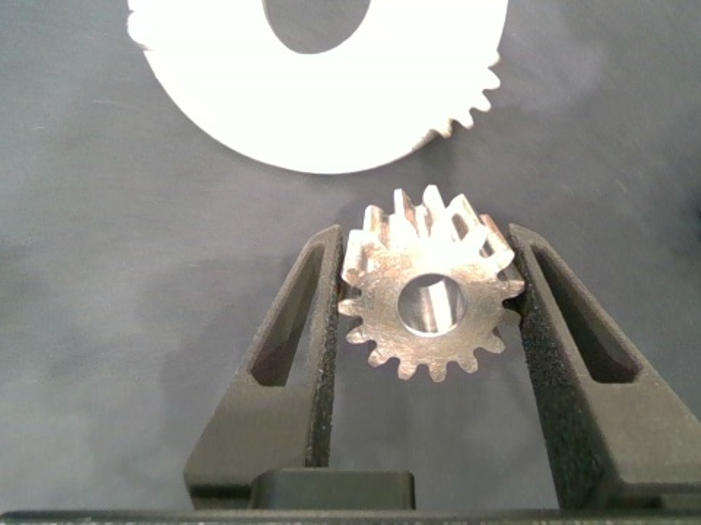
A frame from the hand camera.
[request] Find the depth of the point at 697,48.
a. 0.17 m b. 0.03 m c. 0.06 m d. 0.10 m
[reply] a
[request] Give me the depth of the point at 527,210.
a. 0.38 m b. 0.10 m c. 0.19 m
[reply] c
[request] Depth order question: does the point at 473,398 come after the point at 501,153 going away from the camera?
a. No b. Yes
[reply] b
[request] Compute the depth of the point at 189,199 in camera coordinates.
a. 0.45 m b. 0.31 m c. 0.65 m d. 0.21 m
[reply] d
